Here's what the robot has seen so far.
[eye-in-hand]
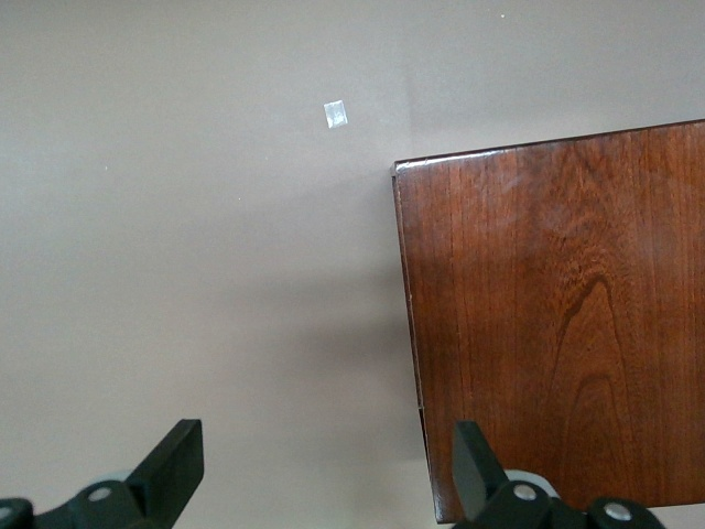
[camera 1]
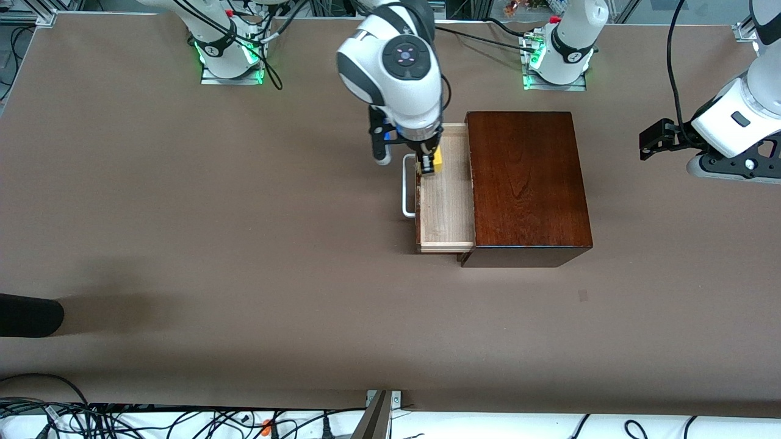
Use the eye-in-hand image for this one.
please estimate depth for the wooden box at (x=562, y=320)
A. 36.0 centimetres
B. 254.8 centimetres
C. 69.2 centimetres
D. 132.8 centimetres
A. 36.0 centimetres
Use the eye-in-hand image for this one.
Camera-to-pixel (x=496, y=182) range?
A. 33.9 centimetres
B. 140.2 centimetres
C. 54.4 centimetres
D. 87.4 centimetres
A. 33.9 centimetres
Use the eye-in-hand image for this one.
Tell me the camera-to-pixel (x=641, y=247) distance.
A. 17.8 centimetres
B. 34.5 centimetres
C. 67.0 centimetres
B. 34.5 centimetres
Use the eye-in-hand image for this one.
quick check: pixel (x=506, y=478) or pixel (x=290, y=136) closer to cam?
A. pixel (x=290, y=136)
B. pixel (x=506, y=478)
B. pixel (x=506, y=478)
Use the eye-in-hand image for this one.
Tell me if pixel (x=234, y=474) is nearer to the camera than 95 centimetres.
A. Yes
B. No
A. Yes
